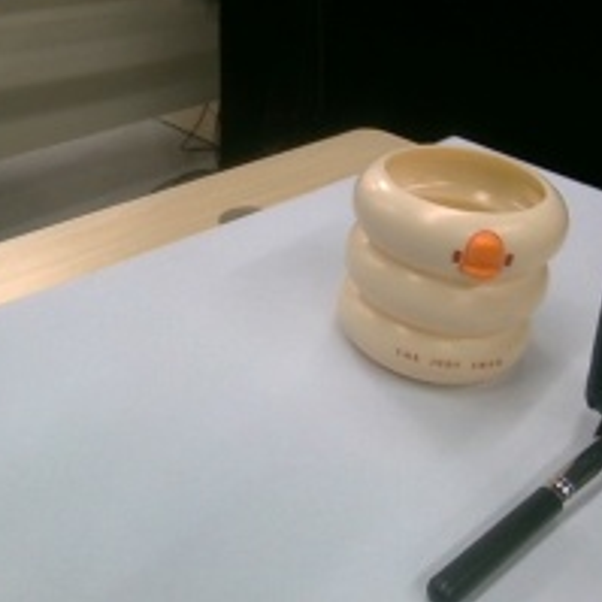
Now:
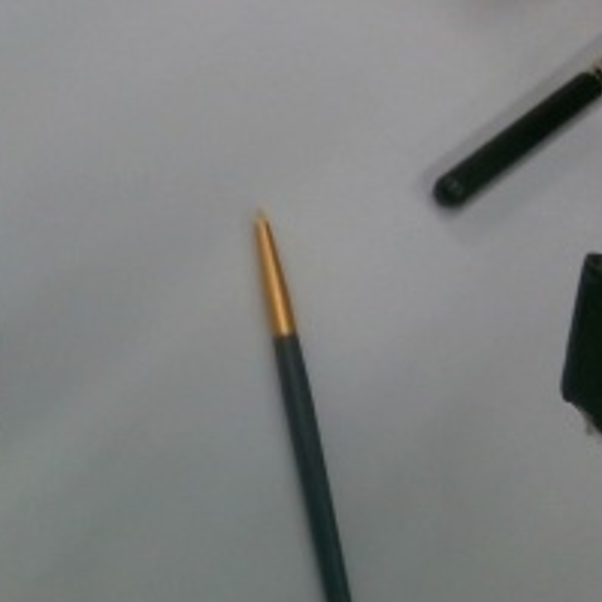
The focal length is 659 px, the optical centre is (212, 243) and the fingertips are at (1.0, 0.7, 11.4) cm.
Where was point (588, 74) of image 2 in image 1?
[546, 488]
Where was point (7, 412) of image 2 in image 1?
out of view
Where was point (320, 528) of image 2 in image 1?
out of view
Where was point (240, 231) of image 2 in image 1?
out of view
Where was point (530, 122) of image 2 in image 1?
[502, 530]
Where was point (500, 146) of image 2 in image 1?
[479, 550]
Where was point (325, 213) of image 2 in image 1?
out of view
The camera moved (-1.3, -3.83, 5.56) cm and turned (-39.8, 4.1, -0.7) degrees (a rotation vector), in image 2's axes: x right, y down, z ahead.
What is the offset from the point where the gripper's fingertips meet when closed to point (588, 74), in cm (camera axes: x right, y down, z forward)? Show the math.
Same point in image 1: (546, 488)
Lens distortion: small
Corrected for the turn = (546, 488) rotated by (39.8, -4.1, 0.7) degrees = (485, 14)
Disparity in x = 485 − 588 = -103 px
Pixels from centre = 485 − 212 = 273 px
Depth = (focal length × move right − pixels from centre × move ahead) ÷ disparity = (659 × (-1.3) − 273 × 5.56) ÷ (-103) = (-856.7 − 1517.88) ÷ (-103) = -2374.58 ÷ (-103) = 23.1 cm
Right of the camera = (x − centre x) × depth ÷ focal length = (588 − 212) × 23.1 ÷ 659 = 13.2 cm
Down from the camera = (y − centre y) × depth ÷ focal length = (74 − 243) × 23.1 ÷ 659 = -5.9 cm
Offset = (right, down, depth) − fingertips = (13.2, -5.9, 23.1) − (1.0, 0.7, 11.4) = (12.2, -6.6, 11.7) cm
Between the fingers? no
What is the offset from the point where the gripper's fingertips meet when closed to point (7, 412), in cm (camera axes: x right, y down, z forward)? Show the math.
Same point in image 1: out of view, so can't triangulate
Depth by eye ≈ 18.1 cm
Right of the camera = (x − centre x) × depth ÷ focal length = (7 − 212) × 18.1 ÷ 659 = -5.6 cm
Down from the camera = (y − centre y) × depth ÷ focal length = (412 − 243) × 18.1 ÷ 659 = 4.6 cm
Offset = (right, down, depth) − fingertips = (-5.6, 4.6, 18.1) − (1.0, 0.7, 11.4) = (-6.6, 3.9, 6.7) cm
Between the fingers? no
